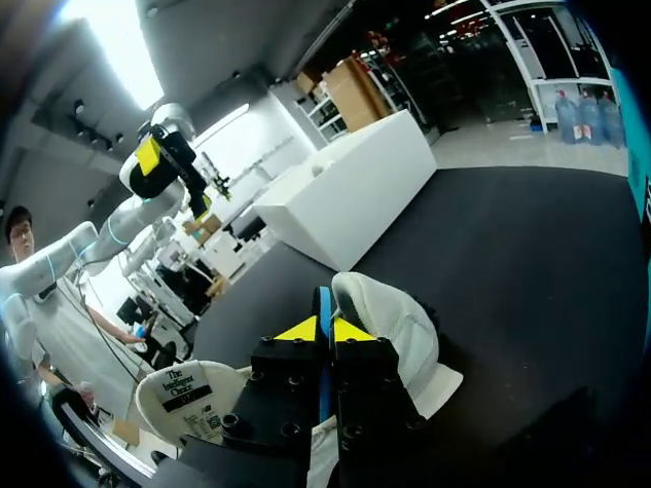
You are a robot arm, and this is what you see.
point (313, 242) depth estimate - 0.314 metres
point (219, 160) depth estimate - 3.856 metres
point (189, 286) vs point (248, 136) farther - Point (248, 136)
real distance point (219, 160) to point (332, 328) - 4.674 metres
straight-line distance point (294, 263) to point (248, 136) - 4.537 metres
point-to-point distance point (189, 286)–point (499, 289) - 4.328 metres
